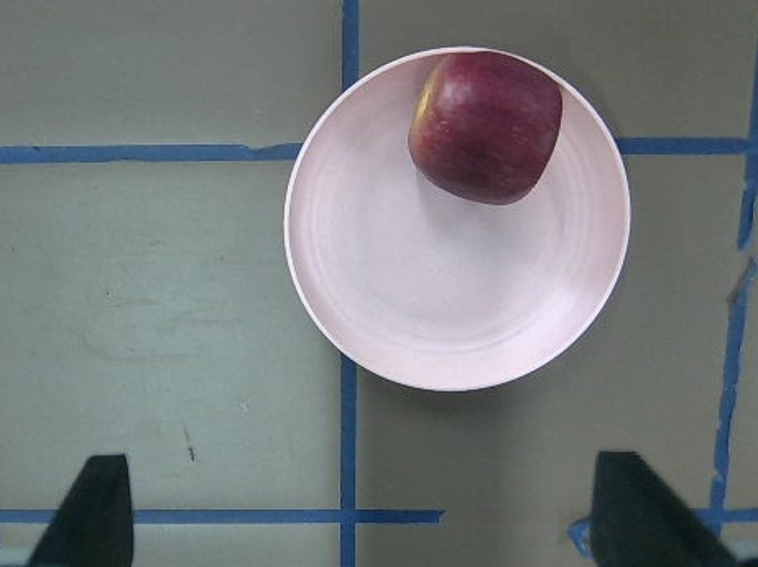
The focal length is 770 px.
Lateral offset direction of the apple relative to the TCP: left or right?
right

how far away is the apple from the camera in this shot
37.7 centimetres

